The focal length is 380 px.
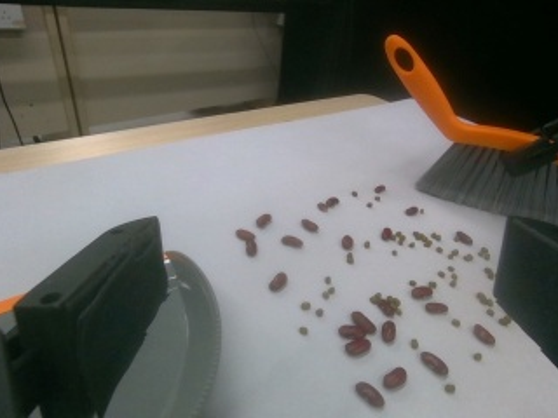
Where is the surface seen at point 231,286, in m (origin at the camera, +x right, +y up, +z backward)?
(-0.032, -0.052, -0.253)

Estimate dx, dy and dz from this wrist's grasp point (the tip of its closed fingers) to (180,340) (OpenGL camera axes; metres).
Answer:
(-0.069, -0.066, -0.101)

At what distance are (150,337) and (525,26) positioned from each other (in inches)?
39.40

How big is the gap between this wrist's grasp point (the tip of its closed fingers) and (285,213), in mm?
216

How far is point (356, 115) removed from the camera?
0.557 metres

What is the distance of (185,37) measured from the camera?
1.455 metres

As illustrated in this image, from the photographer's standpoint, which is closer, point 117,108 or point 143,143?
point 143,143

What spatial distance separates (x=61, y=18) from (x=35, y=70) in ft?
0.598

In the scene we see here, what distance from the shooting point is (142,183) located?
1.140ft

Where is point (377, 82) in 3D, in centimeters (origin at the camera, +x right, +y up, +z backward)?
(33.1, 42.5, -125.7)

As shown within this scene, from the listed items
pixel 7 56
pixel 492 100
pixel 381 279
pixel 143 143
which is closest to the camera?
pixel 381 279

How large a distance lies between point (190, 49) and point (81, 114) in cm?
47.6

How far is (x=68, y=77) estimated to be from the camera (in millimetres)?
1285

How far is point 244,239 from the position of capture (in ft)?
0.965

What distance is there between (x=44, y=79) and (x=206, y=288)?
4.344 ft

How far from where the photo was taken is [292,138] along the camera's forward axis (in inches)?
18.31

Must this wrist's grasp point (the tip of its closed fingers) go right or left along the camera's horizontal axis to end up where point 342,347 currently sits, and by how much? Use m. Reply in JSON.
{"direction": "right", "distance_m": 0.023}

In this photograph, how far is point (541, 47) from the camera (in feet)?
2.632

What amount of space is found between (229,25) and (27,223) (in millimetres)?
1453

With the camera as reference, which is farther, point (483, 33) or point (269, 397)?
point (483, 33)

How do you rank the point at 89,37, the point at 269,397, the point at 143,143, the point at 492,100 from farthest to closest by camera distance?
the point at 89,37 → the point at 492,100 → the point at 143,143 → the point at 269,397

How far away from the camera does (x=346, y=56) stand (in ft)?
4.444

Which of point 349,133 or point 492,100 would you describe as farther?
point 492,100

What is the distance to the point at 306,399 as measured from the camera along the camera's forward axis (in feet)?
0.630

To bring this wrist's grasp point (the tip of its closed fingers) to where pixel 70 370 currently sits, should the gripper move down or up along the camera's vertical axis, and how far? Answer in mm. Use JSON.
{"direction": "down", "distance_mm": 17}

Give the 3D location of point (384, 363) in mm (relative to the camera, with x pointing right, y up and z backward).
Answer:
(60, -88, -213)

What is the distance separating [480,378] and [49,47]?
1.434m
